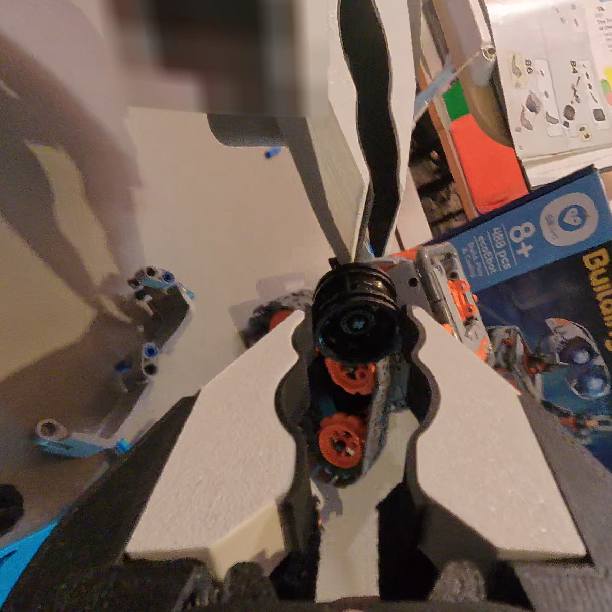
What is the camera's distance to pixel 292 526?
7.0 cm

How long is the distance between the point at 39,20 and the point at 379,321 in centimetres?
23.6

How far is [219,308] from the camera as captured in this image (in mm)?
261

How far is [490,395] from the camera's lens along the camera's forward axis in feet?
0.28

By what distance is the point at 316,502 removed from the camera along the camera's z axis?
0.798 ft

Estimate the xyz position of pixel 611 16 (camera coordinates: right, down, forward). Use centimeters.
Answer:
(31.2, -28.9, 41.7)

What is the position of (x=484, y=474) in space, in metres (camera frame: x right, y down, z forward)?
(0.032, 0.030, 0.068)

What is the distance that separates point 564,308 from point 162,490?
1.256ft

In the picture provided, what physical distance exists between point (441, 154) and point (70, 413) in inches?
83.81

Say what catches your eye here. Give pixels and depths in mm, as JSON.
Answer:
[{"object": "black wheel hub", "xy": [354, 324], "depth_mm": 138}]

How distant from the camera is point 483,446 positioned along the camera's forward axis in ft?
0.24

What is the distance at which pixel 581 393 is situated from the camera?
1.131 feet

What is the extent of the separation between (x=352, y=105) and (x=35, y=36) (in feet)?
0.62

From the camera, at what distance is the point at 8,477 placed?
0.503 feet

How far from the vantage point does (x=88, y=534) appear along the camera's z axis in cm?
6.6
